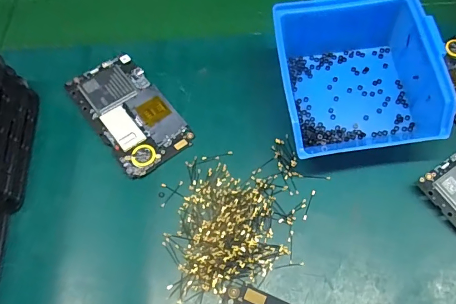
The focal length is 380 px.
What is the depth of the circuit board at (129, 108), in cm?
35.2
